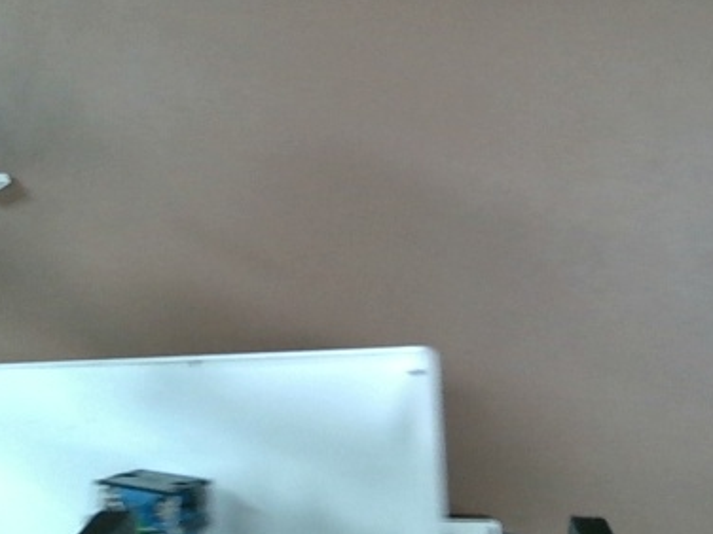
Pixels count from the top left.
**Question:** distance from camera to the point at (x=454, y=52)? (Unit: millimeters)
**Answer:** 488

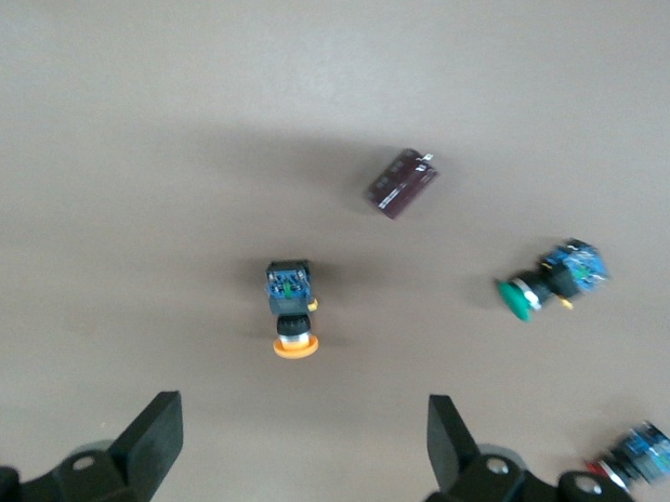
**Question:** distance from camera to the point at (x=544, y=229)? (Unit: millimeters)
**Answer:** 354

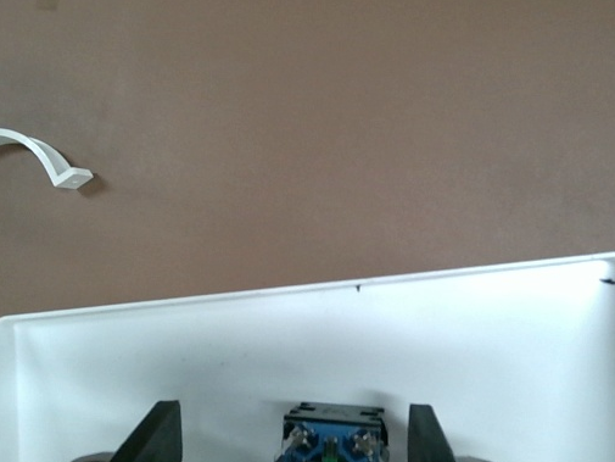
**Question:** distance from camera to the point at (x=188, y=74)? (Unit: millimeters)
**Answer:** 446

